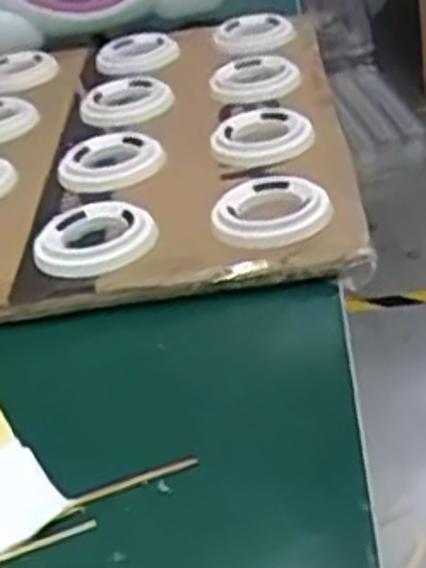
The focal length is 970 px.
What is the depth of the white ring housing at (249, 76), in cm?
76.8
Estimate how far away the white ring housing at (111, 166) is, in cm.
66.6
